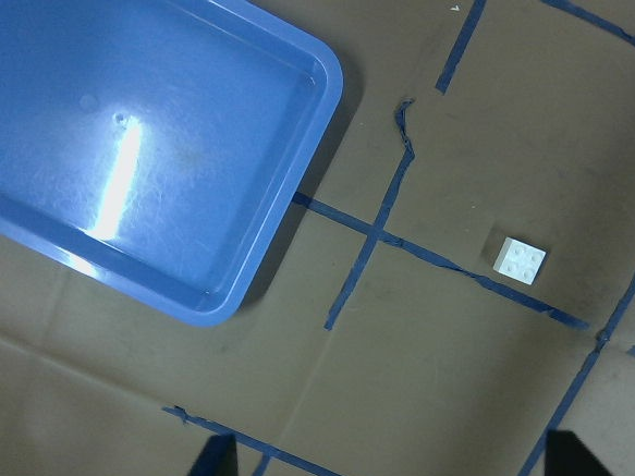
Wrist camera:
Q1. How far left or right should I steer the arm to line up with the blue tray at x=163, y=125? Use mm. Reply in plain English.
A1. Measured left/right from the fingertips, the blue tray at x=163, y=125 sits 179 millimeters left.

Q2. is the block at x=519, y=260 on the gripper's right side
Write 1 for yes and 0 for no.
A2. 1

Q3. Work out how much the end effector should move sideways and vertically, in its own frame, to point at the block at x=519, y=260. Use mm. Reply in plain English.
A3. In the tool frame, pointing the fingers straight at the block at x=519, y=260 calls for a shift of 134 millimeters right and 32 millimeters up.

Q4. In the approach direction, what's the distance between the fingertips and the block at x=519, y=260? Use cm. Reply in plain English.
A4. To be level with the block at x=519, y=260, the gripper must still advance 28.5 centimeters.

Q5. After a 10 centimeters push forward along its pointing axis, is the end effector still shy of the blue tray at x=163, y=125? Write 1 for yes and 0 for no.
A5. 1

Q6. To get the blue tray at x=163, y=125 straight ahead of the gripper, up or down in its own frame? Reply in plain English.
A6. For pointing at the blue tray at x=163, y=125, the required vertical shift in the gripper frame is up.

